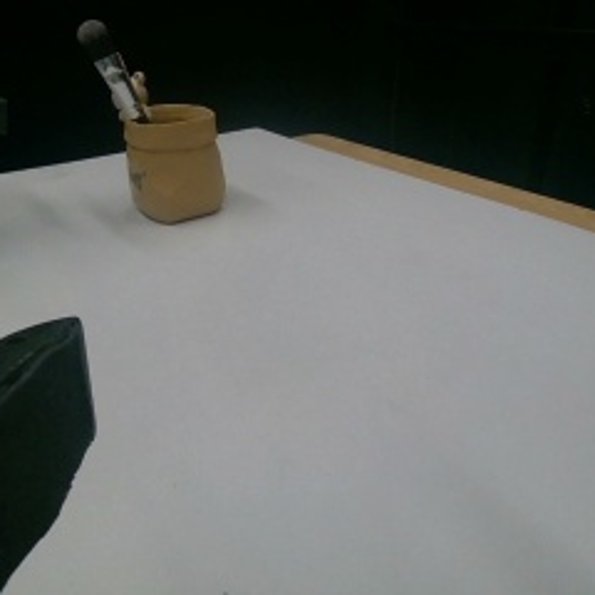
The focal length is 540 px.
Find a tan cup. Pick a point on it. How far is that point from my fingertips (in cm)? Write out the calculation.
Where the fingertips would meet: pixel (346, 328), depth ≈ 11.2 cm
Tan cup: pixel (172, 142), depth ≈ 39.7 cm
Forward = object depth - fingertip depth = 39.7 - 11.2 = 28.5 cm
Right of the fingertips ≈ -10.6 cm
Down from the fingertips ≈ -12.1 cm
Total distance = √(forward² + right² + down²) = √(28.5² + (-10.6)² + (-12.1)²) = 32.7 cm
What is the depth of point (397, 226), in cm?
41.8
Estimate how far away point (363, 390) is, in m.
0.248
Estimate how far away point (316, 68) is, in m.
1.386
